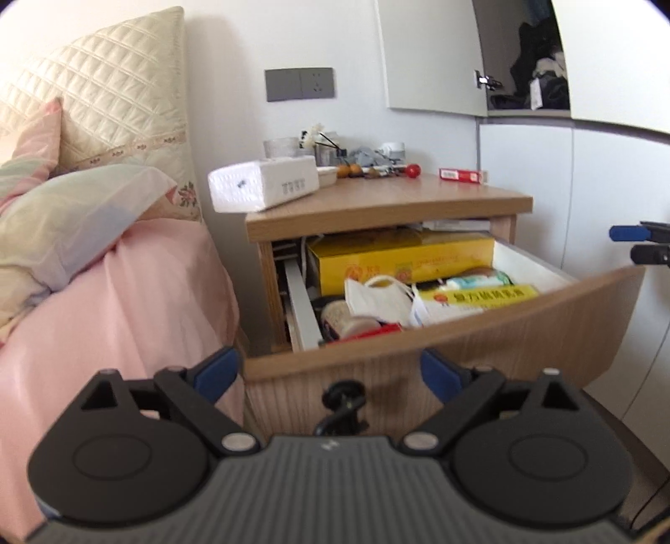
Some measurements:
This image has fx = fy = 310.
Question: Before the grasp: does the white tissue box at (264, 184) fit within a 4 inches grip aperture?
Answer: Yep.

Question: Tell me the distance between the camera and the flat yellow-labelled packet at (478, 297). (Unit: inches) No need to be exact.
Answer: 12 inches.

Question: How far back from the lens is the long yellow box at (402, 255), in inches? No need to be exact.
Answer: 15 inches.

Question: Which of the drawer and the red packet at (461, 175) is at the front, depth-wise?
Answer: The drawer.

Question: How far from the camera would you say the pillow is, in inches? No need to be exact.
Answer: 10 inches.

